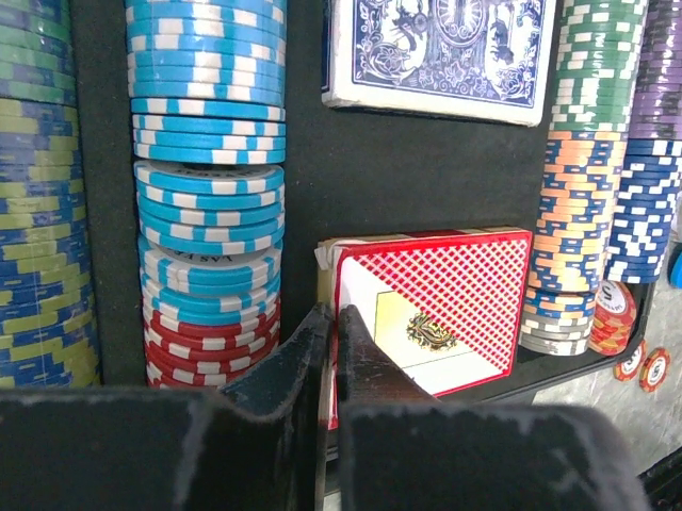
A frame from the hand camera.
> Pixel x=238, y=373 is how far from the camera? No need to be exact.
Around 13cm.
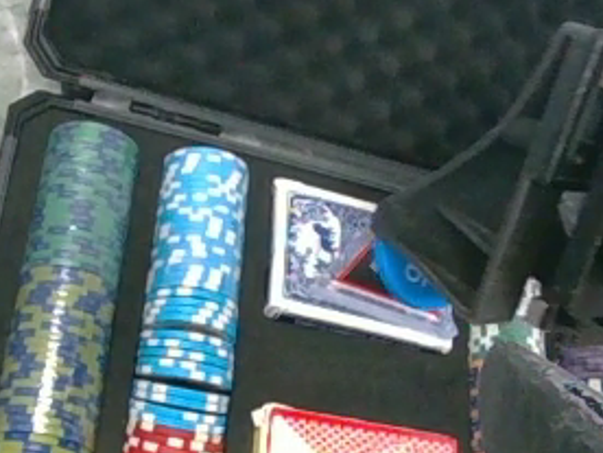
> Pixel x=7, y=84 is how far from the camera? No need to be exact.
Around 46cm.
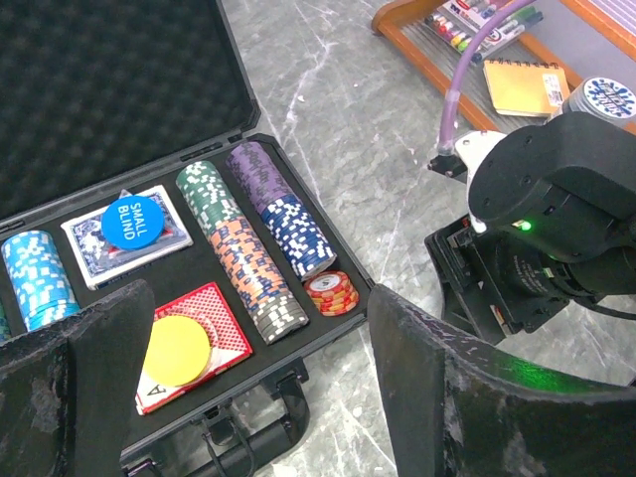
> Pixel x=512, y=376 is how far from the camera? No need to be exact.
Around 8cm.
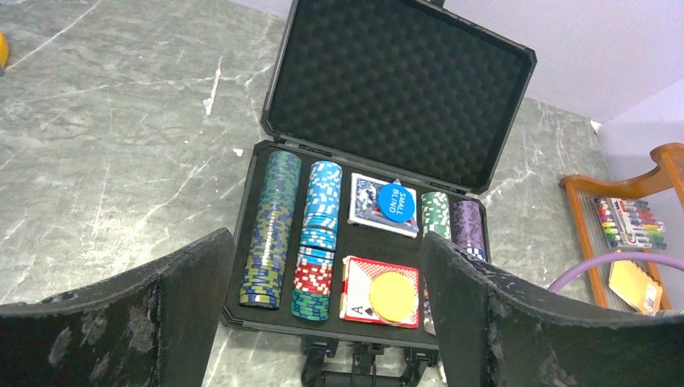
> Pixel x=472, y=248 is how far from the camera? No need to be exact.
Around 44cm.
